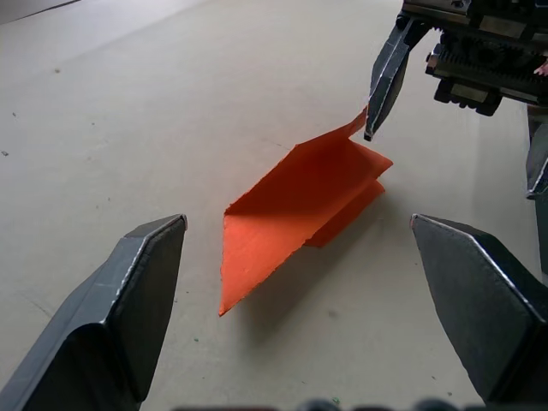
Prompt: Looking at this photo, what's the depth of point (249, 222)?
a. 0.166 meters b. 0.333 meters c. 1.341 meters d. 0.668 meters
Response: a. 0.166 meters

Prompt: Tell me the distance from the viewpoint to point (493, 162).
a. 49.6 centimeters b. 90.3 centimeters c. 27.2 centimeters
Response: c. 27.2 centimeters

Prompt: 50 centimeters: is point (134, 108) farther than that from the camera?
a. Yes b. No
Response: b. No

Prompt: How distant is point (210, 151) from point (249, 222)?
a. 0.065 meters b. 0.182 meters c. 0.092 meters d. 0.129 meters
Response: a. 0.065 meters

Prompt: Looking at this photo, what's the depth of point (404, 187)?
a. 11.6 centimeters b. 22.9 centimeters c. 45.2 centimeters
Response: b. 22.9 centimeters

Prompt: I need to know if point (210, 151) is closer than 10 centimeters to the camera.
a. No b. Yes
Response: a. No

